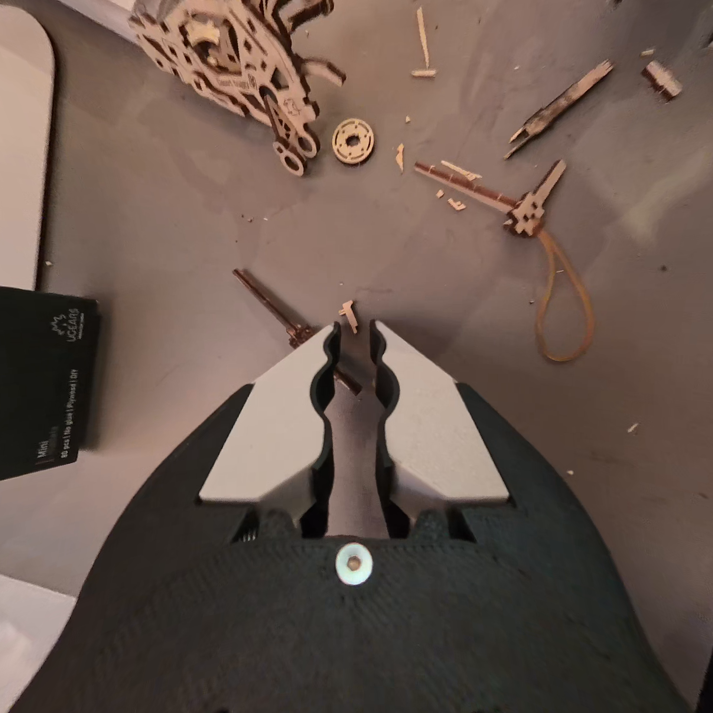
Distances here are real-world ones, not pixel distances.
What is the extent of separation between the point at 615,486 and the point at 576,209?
137 millimetres

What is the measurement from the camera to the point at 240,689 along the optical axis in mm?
38

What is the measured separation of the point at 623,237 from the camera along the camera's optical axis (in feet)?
0.46

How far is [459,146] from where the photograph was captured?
14.7 centimetres

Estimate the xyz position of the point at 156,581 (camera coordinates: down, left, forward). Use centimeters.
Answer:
(3.8, 3.4, 5.0)

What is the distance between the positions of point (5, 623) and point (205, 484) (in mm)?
264

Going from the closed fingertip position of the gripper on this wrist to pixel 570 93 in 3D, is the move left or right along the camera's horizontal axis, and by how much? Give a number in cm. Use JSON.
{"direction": "right", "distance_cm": 9.7}

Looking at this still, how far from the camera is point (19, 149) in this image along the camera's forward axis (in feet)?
0.55

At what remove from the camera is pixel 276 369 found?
0.10 m

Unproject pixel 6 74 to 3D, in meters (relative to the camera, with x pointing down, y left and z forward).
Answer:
(-0.156, 0.194, 0.166)

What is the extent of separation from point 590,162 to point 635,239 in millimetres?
42

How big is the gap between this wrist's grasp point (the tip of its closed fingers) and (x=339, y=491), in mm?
91

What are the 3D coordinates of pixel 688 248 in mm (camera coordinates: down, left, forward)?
(-50, -153, 138)

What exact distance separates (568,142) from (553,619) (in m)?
0.18

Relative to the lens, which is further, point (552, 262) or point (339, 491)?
point (339, 491)

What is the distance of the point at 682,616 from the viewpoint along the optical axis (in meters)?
0.15

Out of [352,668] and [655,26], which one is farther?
[655,26]

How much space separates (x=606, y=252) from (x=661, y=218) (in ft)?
0.09

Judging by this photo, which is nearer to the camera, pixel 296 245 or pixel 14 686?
pixel 296 245

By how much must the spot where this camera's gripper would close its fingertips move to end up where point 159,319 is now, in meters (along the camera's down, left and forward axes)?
(-0.006, 0.112, 0.018)

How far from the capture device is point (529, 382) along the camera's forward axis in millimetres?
150

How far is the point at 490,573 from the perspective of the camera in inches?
1.89

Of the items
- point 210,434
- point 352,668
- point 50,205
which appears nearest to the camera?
point 352,668

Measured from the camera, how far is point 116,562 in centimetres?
5.3

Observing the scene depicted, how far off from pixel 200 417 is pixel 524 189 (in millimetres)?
208

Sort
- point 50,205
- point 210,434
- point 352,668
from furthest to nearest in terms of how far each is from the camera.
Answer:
point 50,205 > point 210,434 > point 352,668

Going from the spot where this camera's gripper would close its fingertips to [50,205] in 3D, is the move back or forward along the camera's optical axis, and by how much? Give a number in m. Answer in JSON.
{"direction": "forward", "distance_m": 0.020}
